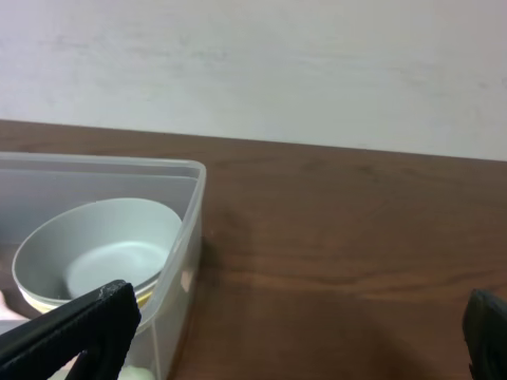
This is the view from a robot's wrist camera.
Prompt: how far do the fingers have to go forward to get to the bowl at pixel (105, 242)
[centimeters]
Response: About 18.7 cm.

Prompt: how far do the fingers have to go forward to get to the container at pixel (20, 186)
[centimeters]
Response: About 21.6 cm.

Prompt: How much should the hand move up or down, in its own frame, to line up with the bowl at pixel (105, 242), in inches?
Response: Down by 4.0 in.

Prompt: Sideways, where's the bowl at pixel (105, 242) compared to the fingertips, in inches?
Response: Left by 6.8 in.

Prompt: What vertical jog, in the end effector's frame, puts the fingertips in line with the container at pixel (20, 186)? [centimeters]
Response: Down by 5.9 cm.

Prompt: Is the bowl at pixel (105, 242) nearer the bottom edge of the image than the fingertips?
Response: No.

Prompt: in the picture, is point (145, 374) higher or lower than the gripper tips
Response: Lower.

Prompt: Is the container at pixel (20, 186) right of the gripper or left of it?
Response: Left.

